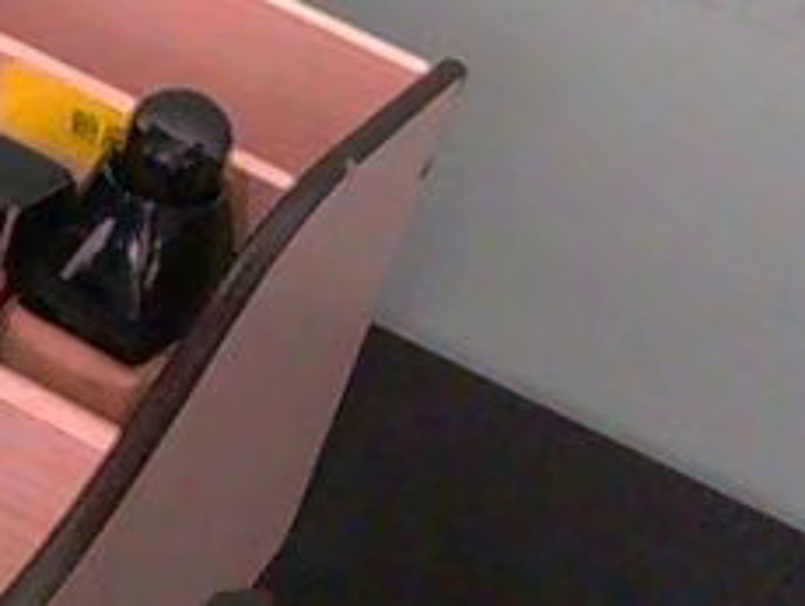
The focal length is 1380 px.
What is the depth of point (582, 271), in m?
0.44
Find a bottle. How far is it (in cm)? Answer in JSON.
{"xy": [134, 264], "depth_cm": 21.7}
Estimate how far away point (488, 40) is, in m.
0.42
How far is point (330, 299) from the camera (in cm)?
27.2
